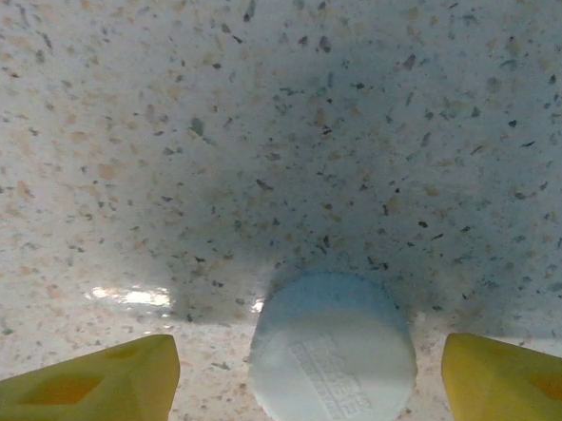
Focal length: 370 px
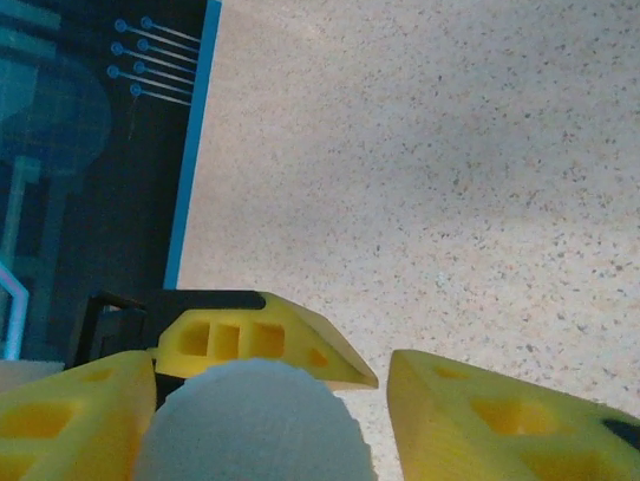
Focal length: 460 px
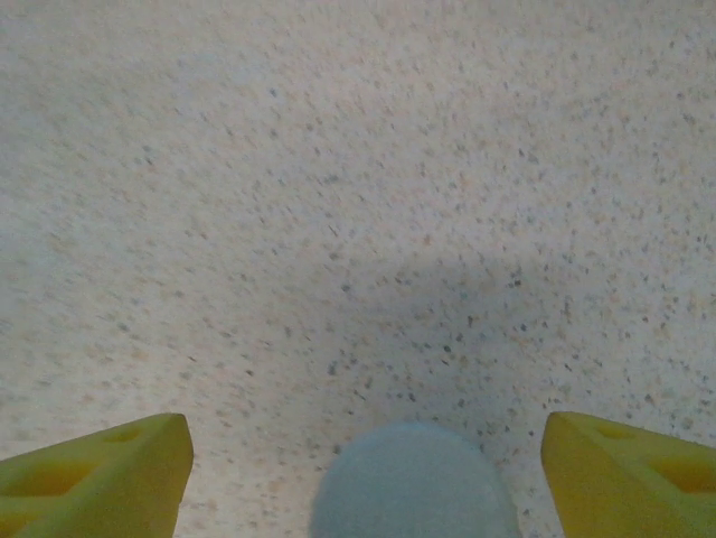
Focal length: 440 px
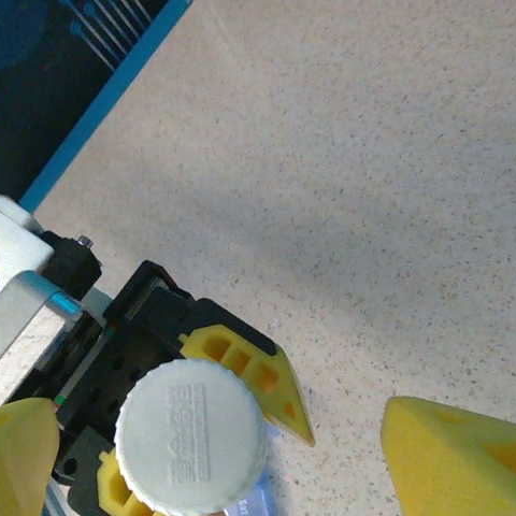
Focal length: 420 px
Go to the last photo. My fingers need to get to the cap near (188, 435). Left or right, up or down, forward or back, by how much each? 0.8 cm left; 2.1 cm down; 1.3 cm forward.
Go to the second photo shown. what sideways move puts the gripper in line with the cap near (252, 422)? 0.3 cm left.
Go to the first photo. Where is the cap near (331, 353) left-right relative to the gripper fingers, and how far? 0.5 cm right.
